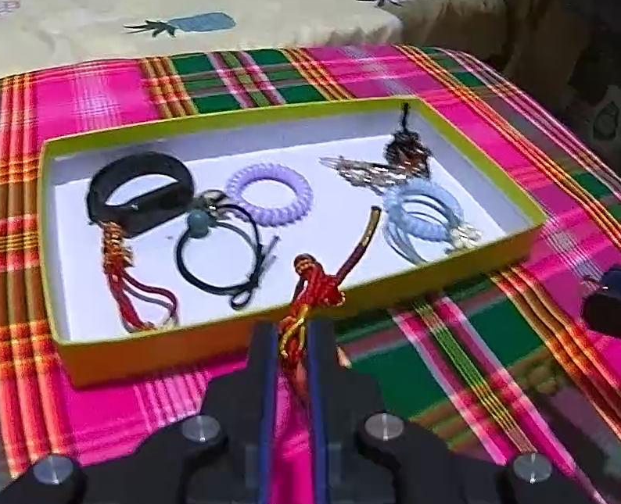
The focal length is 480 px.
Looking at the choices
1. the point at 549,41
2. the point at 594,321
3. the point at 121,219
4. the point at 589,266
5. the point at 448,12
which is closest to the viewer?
the point at 594,321

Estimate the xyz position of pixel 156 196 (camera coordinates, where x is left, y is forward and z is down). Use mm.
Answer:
(84, 251, -29)

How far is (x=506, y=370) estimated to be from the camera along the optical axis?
0.23 metres

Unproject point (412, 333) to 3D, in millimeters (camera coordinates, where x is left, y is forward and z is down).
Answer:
(-53, 243, 42)

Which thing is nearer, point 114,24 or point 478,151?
point 478,151

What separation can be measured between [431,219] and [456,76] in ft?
0.85

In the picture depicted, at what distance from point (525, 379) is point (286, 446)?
0.13m

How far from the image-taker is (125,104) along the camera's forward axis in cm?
34.6

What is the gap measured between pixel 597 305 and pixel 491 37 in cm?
117.8

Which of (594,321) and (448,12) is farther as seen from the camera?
(448,12)

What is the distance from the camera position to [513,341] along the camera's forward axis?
0.816ft

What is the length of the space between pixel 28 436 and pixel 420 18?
0.98m

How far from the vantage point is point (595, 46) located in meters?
1.14

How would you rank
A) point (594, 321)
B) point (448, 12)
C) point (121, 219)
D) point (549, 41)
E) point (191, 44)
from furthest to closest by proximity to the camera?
point (549, 41) > point (448, 12) > point (191, 44) > point (121, 219) > point (594, 321)

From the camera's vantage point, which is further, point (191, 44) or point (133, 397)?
point (191, 44)

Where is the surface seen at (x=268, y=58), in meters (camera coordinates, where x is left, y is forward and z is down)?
(0.040, 0.437, -0.187)

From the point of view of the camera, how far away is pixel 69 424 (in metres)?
0.17

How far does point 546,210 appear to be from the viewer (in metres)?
0.34

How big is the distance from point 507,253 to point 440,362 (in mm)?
86

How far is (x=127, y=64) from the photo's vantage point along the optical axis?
0.39m

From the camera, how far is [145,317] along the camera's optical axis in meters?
0.22

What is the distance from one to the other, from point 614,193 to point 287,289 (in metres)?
0.33

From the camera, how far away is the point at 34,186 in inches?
10.46
